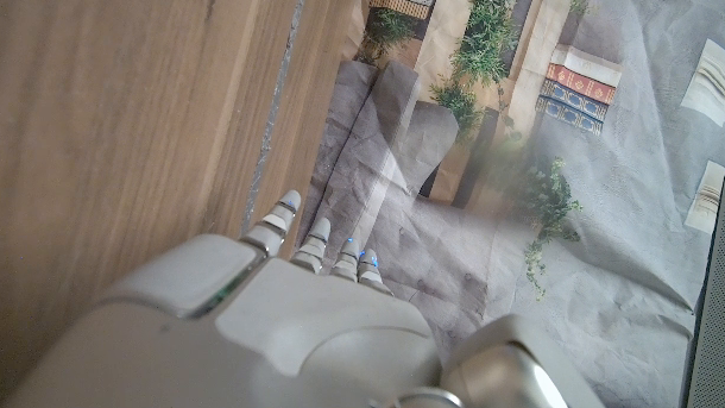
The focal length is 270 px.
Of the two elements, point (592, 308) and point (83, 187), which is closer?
point (83, 187)

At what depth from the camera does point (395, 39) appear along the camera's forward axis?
1.745 ft

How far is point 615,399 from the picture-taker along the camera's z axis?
1.655ft

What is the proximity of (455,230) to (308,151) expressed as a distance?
1.067 ft

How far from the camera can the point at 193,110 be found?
0.157 meters

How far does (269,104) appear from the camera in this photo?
10.15 inches

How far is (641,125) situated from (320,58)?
0.639m

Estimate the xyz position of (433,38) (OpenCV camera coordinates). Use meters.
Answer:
(0.139, -0.299, 0.530)

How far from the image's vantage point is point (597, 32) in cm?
53.5

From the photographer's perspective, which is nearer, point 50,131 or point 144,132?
point 50,131

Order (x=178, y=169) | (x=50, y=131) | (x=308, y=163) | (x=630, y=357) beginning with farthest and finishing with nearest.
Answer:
1. (x=630, y=357)
2. (x=308, y=163)
3. (x=178, y=169)
4. (x=50, y=131)

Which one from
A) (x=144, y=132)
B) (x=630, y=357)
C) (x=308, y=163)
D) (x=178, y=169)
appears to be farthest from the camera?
(x=630, y=357)

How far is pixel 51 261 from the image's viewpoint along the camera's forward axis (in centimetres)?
10.0

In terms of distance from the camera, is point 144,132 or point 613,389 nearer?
point 144,132

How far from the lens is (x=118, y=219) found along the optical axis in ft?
0.405

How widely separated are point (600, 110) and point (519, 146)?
18.5 centimetres

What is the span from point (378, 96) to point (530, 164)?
32.2 cm

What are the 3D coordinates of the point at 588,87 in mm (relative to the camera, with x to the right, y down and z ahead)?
(452, -214, 534)

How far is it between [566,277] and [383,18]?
61.4 centimetres

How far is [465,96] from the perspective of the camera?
20.53 inches

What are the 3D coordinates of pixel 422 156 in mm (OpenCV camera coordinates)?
(122, -88, 541)

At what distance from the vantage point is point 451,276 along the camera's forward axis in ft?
1.721

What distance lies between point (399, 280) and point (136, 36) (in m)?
0.480
